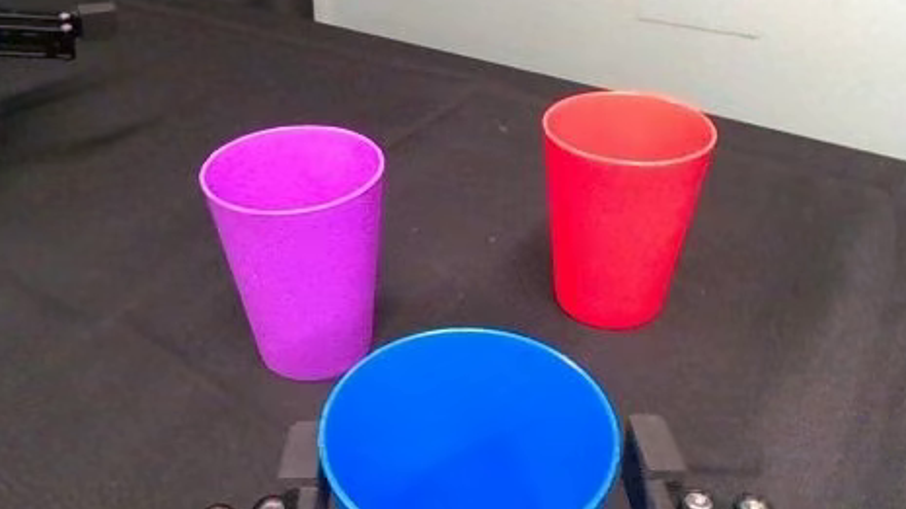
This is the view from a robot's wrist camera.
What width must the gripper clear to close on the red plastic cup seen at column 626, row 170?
2.1 inches
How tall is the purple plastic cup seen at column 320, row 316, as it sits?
3.2 inches
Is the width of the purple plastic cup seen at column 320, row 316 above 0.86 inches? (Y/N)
Y
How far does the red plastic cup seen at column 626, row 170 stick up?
3.2 inches
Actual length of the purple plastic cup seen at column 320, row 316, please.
3.7 inches
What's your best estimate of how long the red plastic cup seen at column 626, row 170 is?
3.8 inches
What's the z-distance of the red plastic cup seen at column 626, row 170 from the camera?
10.4 inches
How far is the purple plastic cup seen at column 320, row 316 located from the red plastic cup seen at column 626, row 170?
4.6 inches
